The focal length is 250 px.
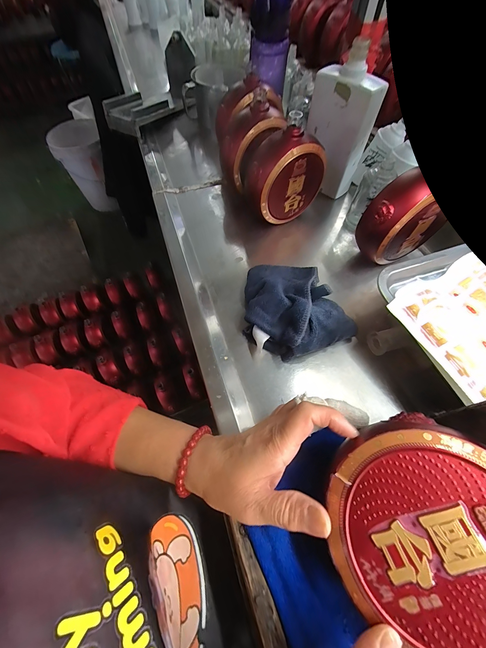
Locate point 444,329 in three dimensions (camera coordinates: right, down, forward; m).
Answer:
(0.247, 0.006, 0.308)

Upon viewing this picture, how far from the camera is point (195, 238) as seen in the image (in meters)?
0.499

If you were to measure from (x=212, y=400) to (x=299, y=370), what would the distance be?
12.0 cm

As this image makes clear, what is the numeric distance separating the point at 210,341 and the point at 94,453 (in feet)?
0.575

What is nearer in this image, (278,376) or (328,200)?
(278,376)

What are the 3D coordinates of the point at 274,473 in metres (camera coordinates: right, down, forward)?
(0.024, 0.114, 0.192)

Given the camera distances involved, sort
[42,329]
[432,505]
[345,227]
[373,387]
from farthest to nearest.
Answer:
[42,329] → [345,227] → [373,387] → [432,505]

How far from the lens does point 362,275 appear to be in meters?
0.422

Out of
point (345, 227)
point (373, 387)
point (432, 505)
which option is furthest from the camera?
point (345, 227)

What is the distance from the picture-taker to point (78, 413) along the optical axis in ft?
0.830

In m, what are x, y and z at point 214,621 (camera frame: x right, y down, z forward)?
(-0.027, 0.289, 0.243)

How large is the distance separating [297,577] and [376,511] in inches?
3.56

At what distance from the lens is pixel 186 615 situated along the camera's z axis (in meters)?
0.231

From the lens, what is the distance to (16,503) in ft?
0.499

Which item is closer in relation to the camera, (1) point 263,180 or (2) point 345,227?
(1) point 263,180

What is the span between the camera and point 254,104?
409 mm

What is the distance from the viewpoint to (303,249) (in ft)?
1.675

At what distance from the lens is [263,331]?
0.333 meters

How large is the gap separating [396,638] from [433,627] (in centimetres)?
2.2

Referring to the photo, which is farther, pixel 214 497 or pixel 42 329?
pixel 42 329

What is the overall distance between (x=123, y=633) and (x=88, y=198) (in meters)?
1.872

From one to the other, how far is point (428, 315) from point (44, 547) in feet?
1.348

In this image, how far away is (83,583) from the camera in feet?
0.496
